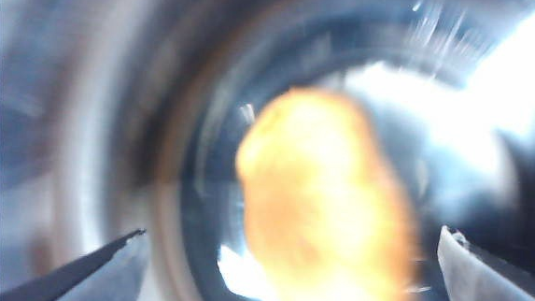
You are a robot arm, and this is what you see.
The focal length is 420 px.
> Find a potato. Give the pixel, then the depth in centimeters. Return JSON.
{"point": [324, 227], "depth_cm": 16}
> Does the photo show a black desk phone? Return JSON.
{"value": false}
